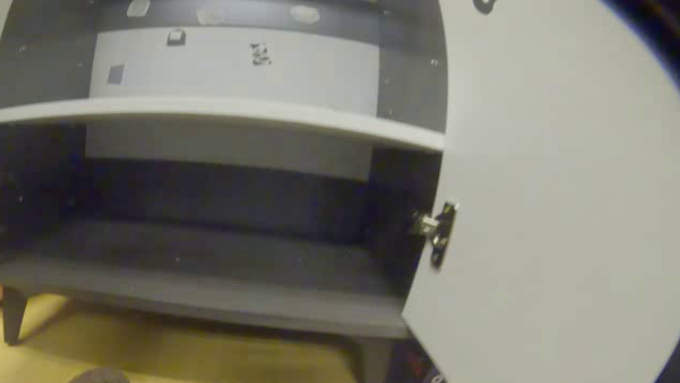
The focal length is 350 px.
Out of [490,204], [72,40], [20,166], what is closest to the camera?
[490,204]

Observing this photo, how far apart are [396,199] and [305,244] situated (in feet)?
0.55

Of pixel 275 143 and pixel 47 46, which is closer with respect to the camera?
pixel 47 46

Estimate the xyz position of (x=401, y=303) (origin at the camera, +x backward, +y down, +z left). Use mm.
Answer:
(-365, 134, -75)

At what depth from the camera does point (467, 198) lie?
0.27m

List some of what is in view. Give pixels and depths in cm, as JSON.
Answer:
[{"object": "shoe cabinet", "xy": [214, 294], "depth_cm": 29.7}]

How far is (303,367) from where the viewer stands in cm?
38.1

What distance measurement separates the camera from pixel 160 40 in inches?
19.69

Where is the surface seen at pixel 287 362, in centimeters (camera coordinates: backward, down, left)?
(-38.4, 24.2, 5.5)

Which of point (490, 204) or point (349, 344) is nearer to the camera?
point (490, 204)

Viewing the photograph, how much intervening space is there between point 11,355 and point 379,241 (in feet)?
1.75

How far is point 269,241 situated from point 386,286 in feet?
0.64

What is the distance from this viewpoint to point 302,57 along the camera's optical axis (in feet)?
1.81

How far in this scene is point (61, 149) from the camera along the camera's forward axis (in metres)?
0.39

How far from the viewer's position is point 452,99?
1.017 ft

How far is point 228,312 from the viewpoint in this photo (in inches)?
10.73

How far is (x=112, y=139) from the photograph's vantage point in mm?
489

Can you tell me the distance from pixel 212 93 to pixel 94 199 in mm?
294
